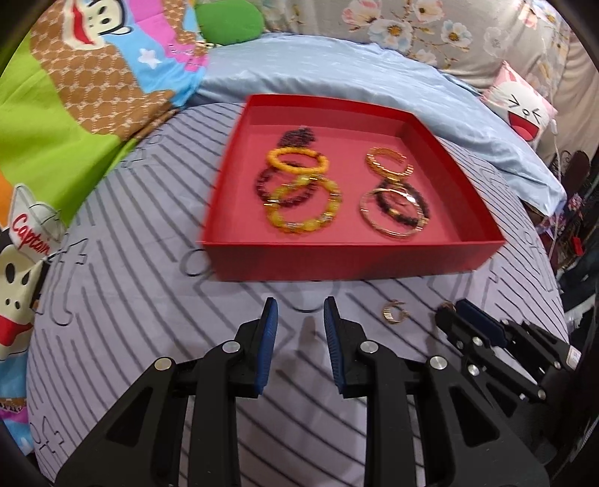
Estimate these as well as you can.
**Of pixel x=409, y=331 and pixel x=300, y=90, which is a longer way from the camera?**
Pixel x=300, y=90, I'd say.

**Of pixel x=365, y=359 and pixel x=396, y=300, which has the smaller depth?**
Pixel x=365, y=359 sits closer.

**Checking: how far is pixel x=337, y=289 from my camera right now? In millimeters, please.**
Roughly 166 millimetres.

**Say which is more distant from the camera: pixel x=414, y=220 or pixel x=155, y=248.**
Pixel x=414, y=220 is the more distant one.

